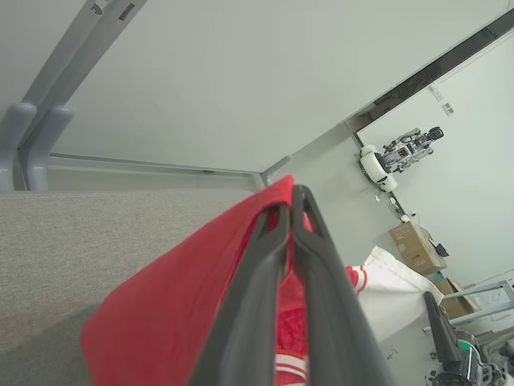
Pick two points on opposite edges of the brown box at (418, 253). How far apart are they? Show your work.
Physical size: about 55.4 cm
Endpoints: (402, 224), (430, 273)
Size in pixels = sqrt((430 - 402)^2 + (273 - 224)^2) = 56 px
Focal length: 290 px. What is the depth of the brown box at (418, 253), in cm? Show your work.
Distance from the camera = focal length * physical size / size in pixels = 290 * 55.4 / 56 = 286.9 cm
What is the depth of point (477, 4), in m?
0.840
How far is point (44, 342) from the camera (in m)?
0.261
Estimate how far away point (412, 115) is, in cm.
387.5
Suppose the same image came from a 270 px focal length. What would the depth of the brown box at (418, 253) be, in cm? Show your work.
Distance from the camera = focal length * physical size / size in pixels = 270 * 55.4 / 56 = 267.1 cm
